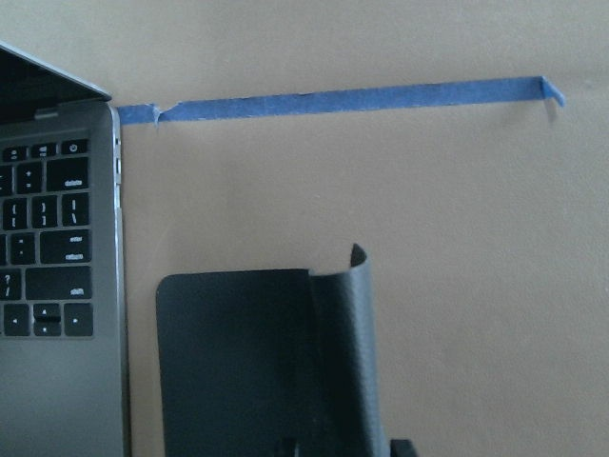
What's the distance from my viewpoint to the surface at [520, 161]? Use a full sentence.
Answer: The distance between the camera and the surface at [520, 161] comes out to 184 mm.
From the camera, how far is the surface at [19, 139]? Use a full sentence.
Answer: Seen from the camera, the surface at [19, 139] lies at a depth of 234 mm.
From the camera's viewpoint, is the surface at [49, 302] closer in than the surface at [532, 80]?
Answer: No.
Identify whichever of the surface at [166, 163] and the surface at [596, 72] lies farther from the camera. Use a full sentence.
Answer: As for the surface at [166, 163] and the surface at [596, 72], the farther away is the surface at [166, 163].
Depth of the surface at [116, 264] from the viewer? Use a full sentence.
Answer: The z-distance from the camera to the surface at [116, 264] is 218 mm.
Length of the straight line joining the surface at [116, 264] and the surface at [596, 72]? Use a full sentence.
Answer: A straight line from the surface at [116, 264] to the surface at [596, 72] would be 230 mm long.
